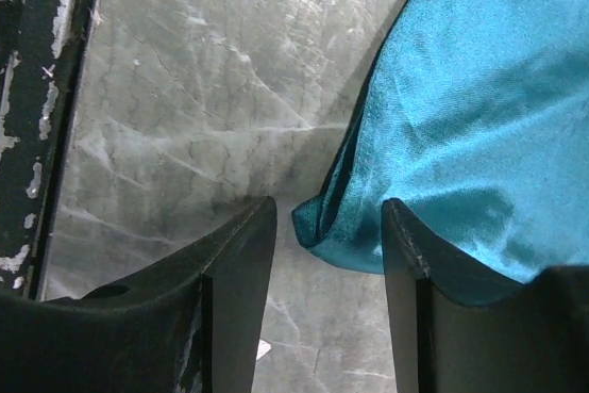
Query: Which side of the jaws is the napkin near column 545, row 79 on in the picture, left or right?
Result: right
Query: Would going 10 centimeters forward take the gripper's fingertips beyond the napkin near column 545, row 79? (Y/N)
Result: Y.
